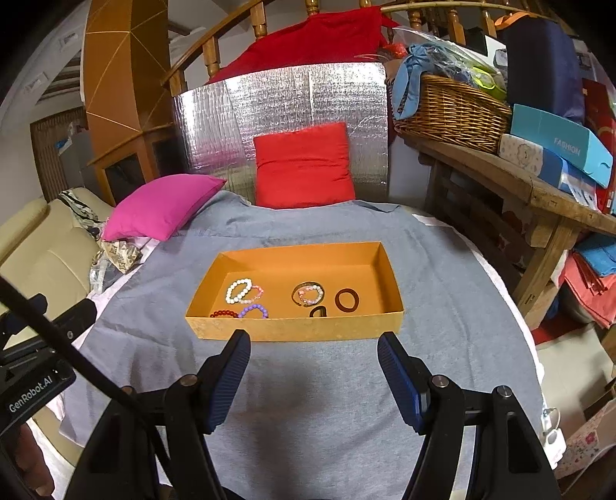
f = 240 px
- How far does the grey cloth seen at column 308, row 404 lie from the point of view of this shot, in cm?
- 29.4 centimeters
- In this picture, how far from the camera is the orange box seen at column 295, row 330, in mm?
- 360 millimeters
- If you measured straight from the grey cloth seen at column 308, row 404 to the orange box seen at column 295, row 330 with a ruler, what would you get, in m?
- 0.116 meters
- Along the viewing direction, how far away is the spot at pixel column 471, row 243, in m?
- 0.574 meters
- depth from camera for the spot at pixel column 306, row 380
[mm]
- 323 millimeters
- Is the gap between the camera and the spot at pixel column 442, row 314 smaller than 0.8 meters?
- yes
